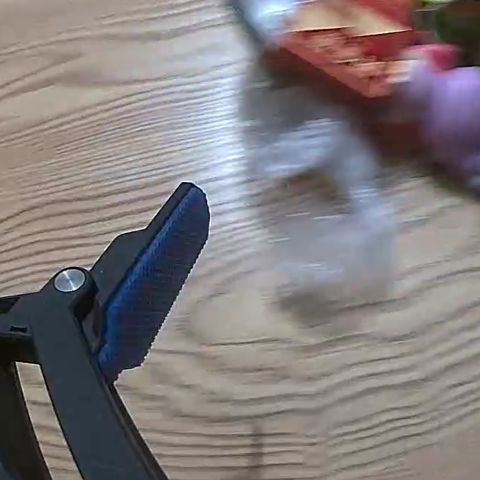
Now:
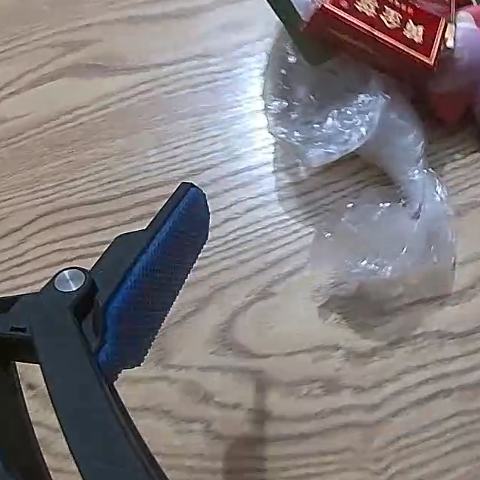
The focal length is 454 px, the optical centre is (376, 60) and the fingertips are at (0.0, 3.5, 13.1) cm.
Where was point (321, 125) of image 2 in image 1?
[281, 144]
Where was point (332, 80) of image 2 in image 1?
[295, 104]
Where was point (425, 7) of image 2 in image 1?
[380, 45]
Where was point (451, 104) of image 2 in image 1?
[401, 132]
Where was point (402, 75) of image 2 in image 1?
[355, 105]
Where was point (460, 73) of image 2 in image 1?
[409, 105]
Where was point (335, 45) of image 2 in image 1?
[298, 74]
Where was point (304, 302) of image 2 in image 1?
[255, 300]
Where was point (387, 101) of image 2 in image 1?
[341, 126]
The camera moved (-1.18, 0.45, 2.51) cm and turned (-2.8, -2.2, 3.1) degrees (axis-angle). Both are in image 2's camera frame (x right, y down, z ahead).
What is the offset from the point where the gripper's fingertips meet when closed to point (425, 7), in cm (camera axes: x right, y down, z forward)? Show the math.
Same point in image 1: (380, 45)
Lens distortion: small
With the camera's turn undone = (380, 45) rotated by (2.8, 2.2, -3.1) degrees = (396, 22)
Shift in x = 396 − 425 = -29 px
Pixels from centre = 396 − 376 = 20 px
Depth = (focal length × move right − pixels from centre × move ahead) / shift = (454 × (-1.18) − 20 × 2.51) / (-29) = (-535.72 − 50.2) / (-29) = -585.92 / (-29) = 20.2 cm
Right of the camera = (x − centre x) × depth / focal length = (425 − 376) × 20.2 / 454 = 2.2 cm
Down from the camera = (y − centre y) × depth / focal length = (7 − 60) × 20.2 / 454 = -2.4 cm
From the fingertips = (right, down, depth) − fingertips = (2.2, -2.4, 20.2) − (0.0, 3.5, 13.1) = (2.2, -5.9, 7.1) cm
Would closing now pinch that exact spot? no
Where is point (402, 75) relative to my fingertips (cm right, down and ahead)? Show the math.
Same point in image 1: (355, 105)
Lens distortion: small
With the camera's turn undone = (355, 105) rotated by (2.8, 2.2, -3.1) degrees = (374, 83)
Shift in x = 374 − 402 = -28 px
Pixels from centre = 374 − 376 = -2 px
Depth = (focal length × move right − pixels from centre × move ahead) / shift = (454 × (-1.18) − (-2) × 2.51) / (-28) = (-535.72 − (-5.02)) / (-28) = -530.7 / (-28) = 19.0 cm
Right of the camera = (x − centre x) × depth / focal length = (402 − 376) × 19.0 / 454 = 1.1 cm
Down from the camera = (y − centre y) × depth / focal length = (75 − 60) × 19.0 / 454 = 0.6 cm
From the fingertips = (right, down, depth) − fingertips = (1.1, 0.6, 19.0) − (0.0, 3.5, 13.1) = (1.1, -2.9, 5.9) cm
Would closing now pinch that exact spot? no
